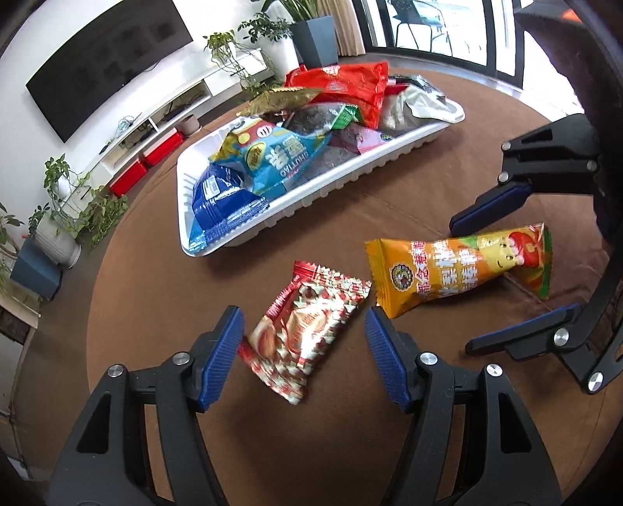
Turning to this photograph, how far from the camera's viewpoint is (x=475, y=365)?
0.097 metres

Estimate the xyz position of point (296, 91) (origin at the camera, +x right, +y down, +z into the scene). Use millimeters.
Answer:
(-8, -138, 179)

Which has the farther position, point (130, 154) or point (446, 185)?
point (130, 154)

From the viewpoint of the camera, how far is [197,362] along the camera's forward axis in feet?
0.229

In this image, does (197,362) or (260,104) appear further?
(260,104)

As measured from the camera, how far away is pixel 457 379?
0.063 m

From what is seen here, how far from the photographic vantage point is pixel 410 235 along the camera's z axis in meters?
0.154

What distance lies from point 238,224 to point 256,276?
0.038 m

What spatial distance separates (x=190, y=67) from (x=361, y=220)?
2.102 metres

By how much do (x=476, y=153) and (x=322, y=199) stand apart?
0.157 meters

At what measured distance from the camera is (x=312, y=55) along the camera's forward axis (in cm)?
160.8

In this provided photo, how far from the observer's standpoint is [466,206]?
15.1cm

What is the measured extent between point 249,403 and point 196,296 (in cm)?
8.6

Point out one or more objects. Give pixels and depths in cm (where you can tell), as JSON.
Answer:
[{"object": "red-and-white patterned snack packet", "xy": [308, 331]}, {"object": "white tray", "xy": [302, 192], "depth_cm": 16.3}, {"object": "brown round table", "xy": [156, 273], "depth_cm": 18.5}]

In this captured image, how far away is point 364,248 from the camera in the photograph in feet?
0.520

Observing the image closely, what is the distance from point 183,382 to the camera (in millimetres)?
61

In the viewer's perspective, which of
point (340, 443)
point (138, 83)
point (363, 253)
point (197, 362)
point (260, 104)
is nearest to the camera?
point (197, 362)

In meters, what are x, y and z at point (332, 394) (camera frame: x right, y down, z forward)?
(0.015, 0.079, 0.111)
